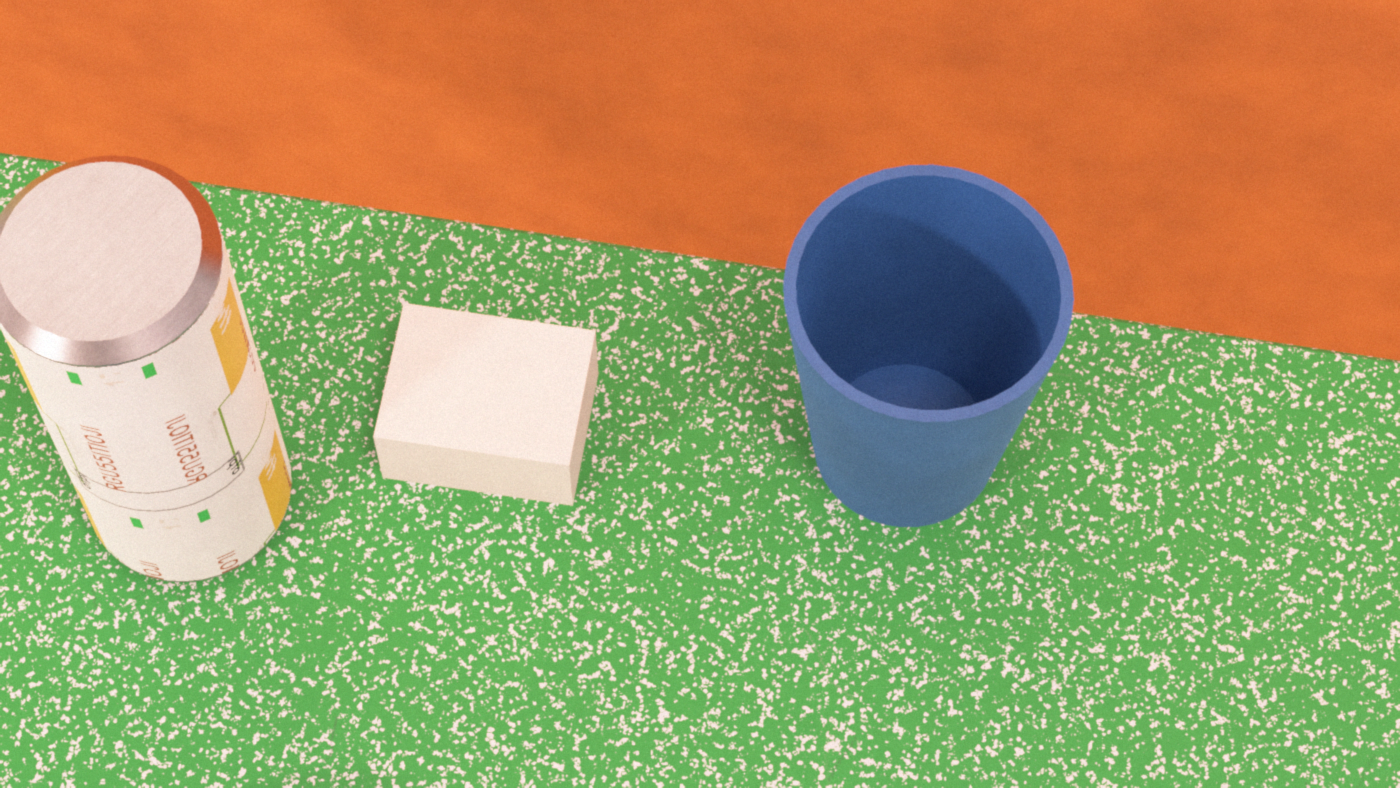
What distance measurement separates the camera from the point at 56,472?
0.780m

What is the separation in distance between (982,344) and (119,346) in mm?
231

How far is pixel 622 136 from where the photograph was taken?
1.170 meters

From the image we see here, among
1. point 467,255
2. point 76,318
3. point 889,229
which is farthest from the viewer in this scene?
point 467,255

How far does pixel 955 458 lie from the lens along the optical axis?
0.721 meters

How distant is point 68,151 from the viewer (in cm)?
125.9

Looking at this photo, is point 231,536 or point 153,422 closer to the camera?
point 153,422

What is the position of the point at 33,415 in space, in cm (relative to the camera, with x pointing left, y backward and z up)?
(17.6, -78.7, -0.6)

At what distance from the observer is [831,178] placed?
1.172 metres

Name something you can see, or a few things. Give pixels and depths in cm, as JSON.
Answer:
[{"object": "block", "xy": [487, 404], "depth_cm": 76.0}]

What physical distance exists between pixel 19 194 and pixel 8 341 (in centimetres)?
3.3

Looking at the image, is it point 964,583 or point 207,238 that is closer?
point 207,238

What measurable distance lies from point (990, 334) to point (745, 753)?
0.123m

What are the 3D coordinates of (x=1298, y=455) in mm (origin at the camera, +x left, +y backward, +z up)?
(-158, -783, -16)

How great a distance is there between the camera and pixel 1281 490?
0.778 meters

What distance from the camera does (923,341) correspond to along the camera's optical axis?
0.779m

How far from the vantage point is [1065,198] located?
1.155 m

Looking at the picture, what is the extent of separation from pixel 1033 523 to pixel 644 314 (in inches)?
4.67
